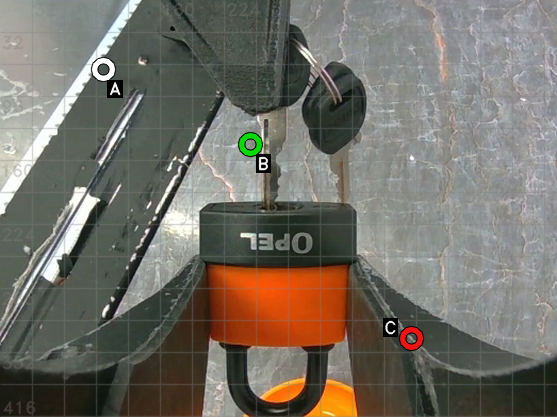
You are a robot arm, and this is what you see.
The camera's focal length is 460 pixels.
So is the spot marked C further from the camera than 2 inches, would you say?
yes
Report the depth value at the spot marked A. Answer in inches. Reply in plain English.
Looks like 15.8 inches.
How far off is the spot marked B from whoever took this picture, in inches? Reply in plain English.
Roughly 14.4 inches from the viewpoint.
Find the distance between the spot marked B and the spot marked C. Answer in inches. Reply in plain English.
Best guess: 11.7 inches.
